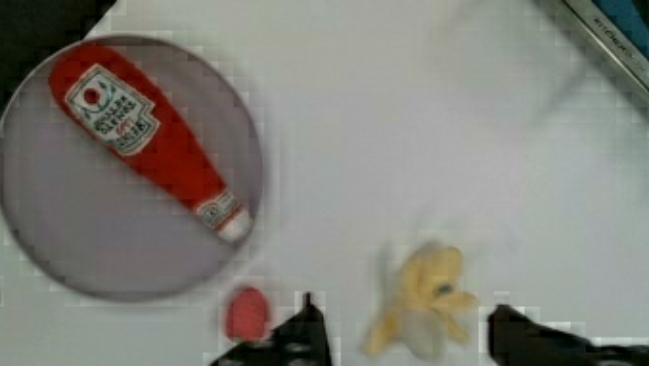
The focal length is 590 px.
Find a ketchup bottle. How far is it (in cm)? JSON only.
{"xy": [150, 135], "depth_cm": 52.3}
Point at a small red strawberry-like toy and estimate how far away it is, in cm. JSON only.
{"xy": [247, 313], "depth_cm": 55.8}
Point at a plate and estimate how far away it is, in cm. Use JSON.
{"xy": [73, 230], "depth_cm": 56.3}
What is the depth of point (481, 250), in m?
0.57
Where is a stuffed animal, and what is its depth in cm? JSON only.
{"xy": [424, 303], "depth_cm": 57.0}
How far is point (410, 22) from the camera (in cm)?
58.1
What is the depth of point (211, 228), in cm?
55.5
